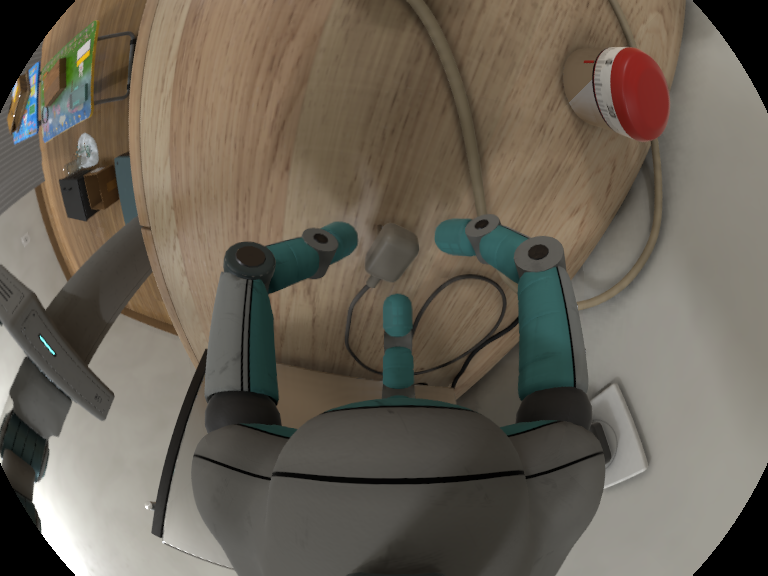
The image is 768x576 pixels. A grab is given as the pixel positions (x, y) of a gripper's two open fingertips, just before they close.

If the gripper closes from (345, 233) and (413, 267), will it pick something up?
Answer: Yes

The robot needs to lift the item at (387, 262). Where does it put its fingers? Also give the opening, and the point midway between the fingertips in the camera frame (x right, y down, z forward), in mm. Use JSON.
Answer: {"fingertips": [[343, 219], [430, 257]], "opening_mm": 71, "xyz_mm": [4, -35, 180]}

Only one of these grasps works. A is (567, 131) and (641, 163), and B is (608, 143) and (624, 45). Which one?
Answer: B

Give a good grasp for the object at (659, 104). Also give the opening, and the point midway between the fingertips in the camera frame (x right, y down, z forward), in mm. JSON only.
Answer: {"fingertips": [[608, 32], [618, 147]], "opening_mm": 82, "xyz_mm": [149, -126, 76]}

